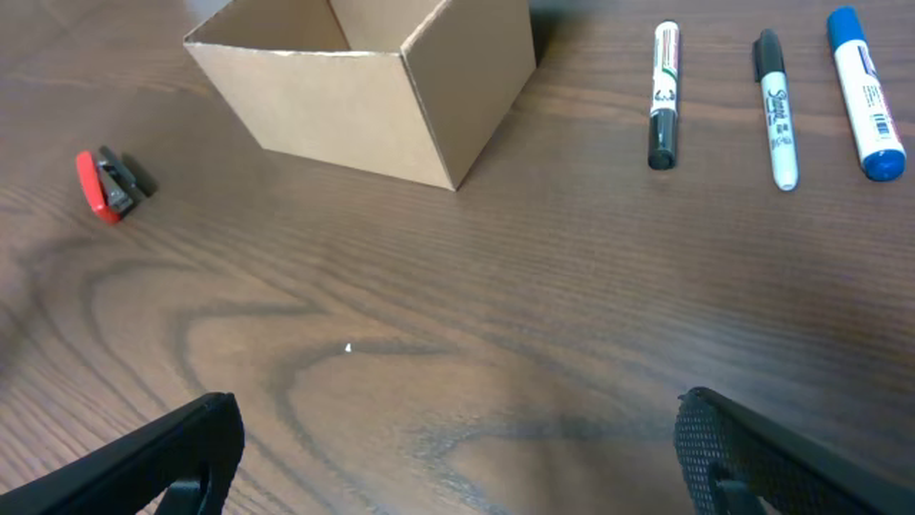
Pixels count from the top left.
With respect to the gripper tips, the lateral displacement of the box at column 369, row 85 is 0.046 meters to the left.
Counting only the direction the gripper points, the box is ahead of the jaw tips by 0.192 meters.
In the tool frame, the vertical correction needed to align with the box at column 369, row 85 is 0.051 meters up.
